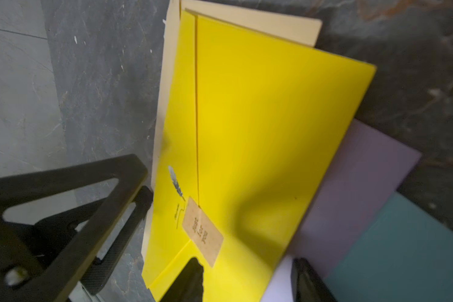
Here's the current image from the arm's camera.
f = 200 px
Tell me the horizontal and vertical moves to align the end effector with the yellow envelope located at <266, 97>.
a: right: 6 mm; up: 66 mm
b: right: 6 mm; down: 66 mm
Answer:
a
Can you tell how far the yellow envelope located at <266, 97> is from the camera?
a: 93 mm
b: 23 mm
c: 47 mm
Answer:
a
